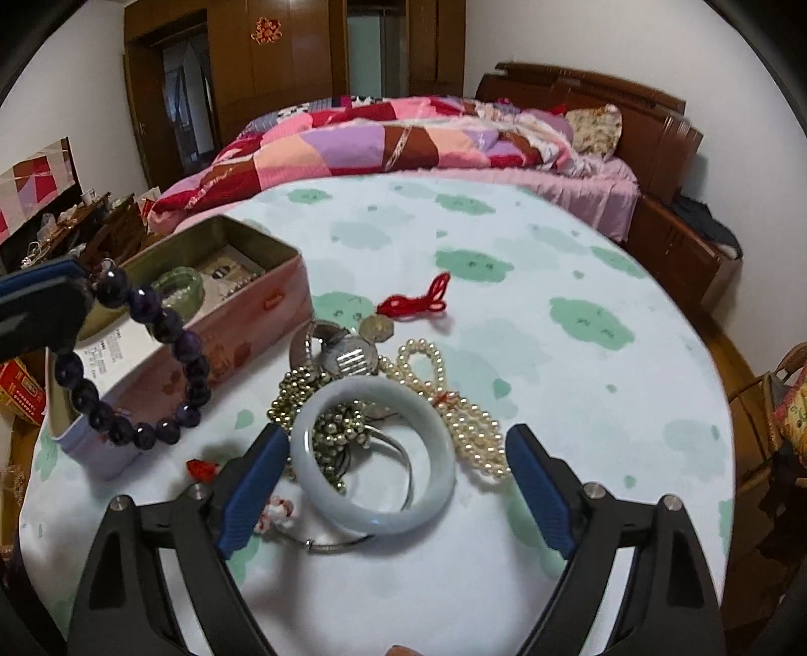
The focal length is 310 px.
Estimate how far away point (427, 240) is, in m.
0.272
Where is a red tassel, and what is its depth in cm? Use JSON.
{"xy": [396, 306], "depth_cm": 20.7}
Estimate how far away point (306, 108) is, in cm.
149.5
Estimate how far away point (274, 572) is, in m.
0.101
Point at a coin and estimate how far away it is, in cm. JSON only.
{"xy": [377, 329], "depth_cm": 20.1}
